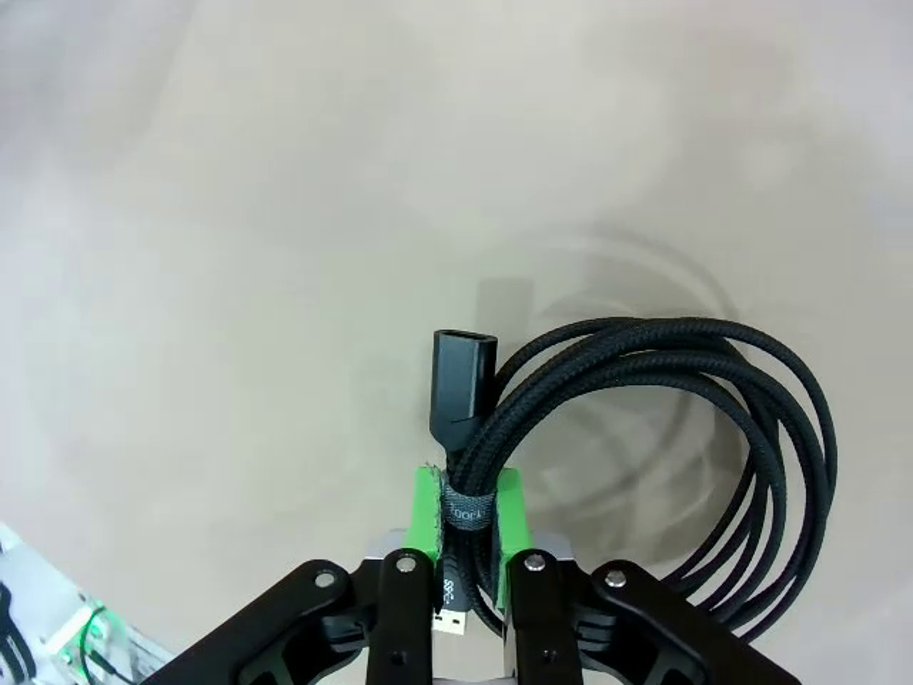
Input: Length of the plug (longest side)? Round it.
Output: 3 centimeters
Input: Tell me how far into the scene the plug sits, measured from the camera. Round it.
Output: 13 centimeters
